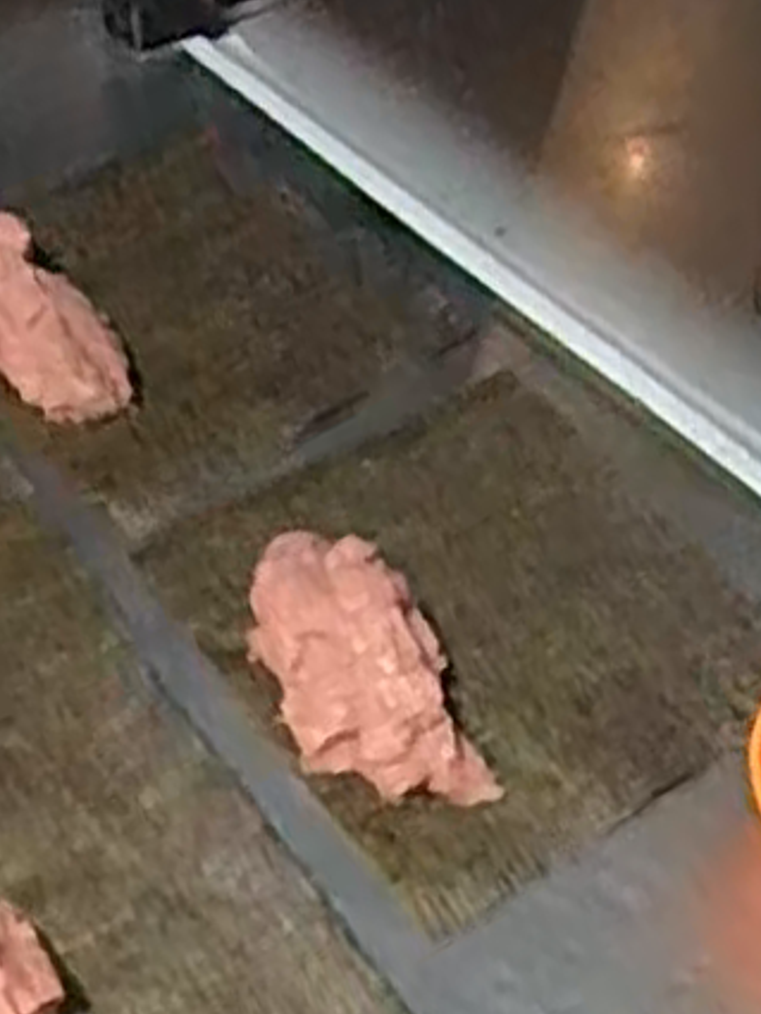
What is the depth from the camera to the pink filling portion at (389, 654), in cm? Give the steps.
Edges: (286, 531), (412, 793)
True span across the view ≈ 10.4 cm
Apparent span = √((412 - 286)² + (793 - 531)²) = 291 px
Focal length ≈ 1680 px
Distance = focal length × true span / apparent span = 1680 × 10.4 / 291 = 60.0 cm
